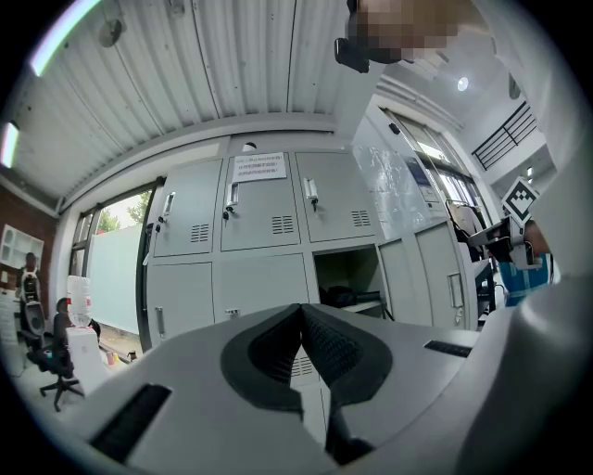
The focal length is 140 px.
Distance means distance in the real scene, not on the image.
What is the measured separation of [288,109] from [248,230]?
1541 millimetres

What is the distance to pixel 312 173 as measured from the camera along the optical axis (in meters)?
0.540

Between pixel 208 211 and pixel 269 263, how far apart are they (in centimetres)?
29.3

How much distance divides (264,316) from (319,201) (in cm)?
46.2

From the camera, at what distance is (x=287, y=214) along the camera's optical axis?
1.546ft

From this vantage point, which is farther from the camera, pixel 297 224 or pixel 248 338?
pixel 297 224

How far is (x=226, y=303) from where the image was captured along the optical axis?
1.194 feet

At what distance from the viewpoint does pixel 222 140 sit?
1154 mm

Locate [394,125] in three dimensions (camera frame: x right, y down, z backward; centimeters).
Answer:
(150.4, -171.5, -156.9)

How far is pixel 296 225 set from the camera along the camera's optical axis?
18.17 inches

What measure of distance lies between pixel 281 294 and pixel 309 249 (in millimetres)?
163

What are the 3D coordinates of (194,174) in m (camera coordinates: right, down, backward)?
(-0.443, -0.264, -0.494)

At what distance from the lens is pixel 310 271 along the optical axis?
419 mm

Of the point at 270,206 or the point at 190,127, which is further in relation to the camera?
the point at 190,127

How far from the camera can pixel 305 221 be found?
470 millimetres

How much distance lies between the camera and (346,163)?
0.577 meters

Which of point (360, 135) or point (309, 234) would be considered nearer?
point (309, 234)

